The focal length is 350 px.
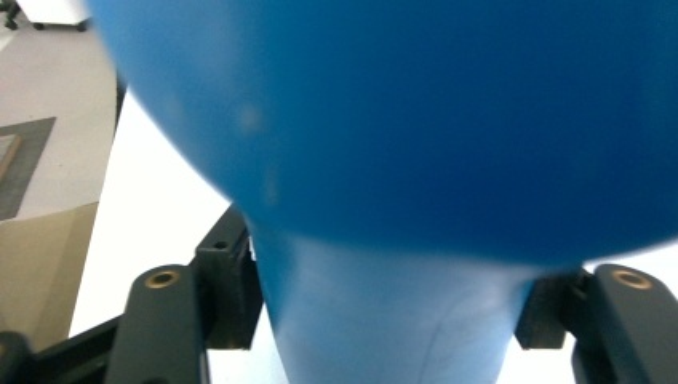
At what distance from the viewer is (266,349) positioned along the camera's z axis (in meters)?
0.15

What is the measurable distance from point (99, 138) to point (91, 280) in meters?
1.59

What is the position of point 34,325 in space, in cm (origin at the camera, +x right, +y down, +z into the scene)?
(-28.6, 12.6, 32.5)

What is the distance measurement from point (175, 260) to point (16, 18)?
3505 mm

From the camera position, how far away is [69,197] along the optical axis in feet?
4.04

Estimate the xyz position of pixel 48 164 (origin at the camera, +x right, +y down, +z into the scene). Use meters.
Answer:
(-1.147, -0.109, 1.365)

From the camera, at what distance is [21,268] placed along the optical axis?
337 mm

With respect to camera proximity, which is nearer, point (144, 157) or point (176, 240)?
point (176, 240)

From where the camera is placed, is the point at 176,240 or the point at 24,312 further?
the point at 24,312

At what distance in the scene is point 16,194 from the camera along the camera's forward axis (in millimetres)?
1253

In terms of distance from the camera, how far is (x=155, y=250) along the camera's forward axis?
0.19 metres

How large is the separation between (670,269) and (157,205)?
0.28m

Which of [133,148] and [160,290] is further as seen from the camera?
[133,148]

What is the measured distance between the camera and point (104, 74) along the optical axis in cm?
189.2

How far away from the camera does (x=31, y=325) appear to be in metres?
0.32

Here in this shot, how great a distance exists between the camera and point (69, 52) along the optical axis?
6.949 feet

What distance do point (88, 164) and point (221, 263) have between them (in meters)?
1.60

